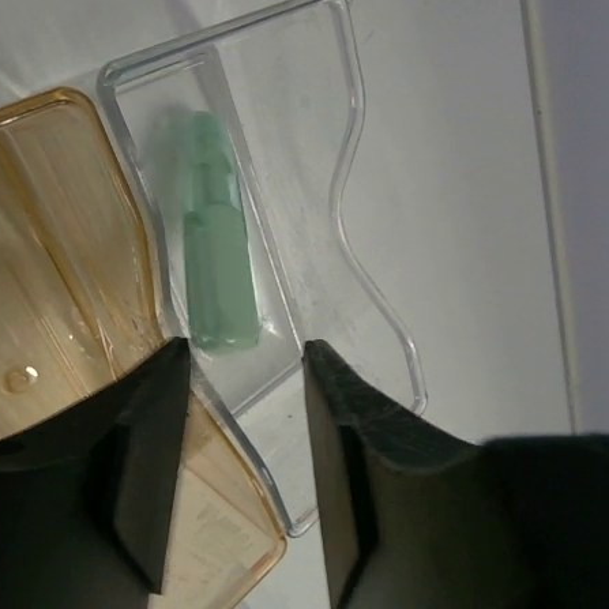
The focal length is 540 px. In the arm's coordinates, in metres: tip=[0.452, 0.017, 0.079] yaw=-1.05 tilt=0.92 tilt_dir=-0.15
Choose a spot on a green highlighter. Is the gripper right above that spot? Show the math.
Green highlighter: pixel (222, 301)
Spot straight below the gripper: (141, 305)
Gap right in the image ≈ -0.012 m (as if seen from straight overhead; perspective puts the point's pixel right of the landing spot)
Gap up in the image ≈ 0.016 m
Image right, in the arm's axes = (cos(yaw), sin(yaw)) = (cos(-1.05), sin(-1.05)) = (0.498, -0.867)
Image up, in the arm's axes = (-sin(yaw), cos(yaw)) = (0.867, 0.498)
Move = gap right · image right + gap up · image up = -0.012 · (0.498, -0.867) + 0.016 · (0.867, 0.498) = (0.008, 0.018) m
Goal = tip + move = (0.452, 0.017) + (0.008, 0.018) = (0.460, 0.035) m
Length of the move = √(0.008² + 0.018²) = 0.01970 m
Lined up (within 0.02 m)? 0.01970 < 0.02, so yes
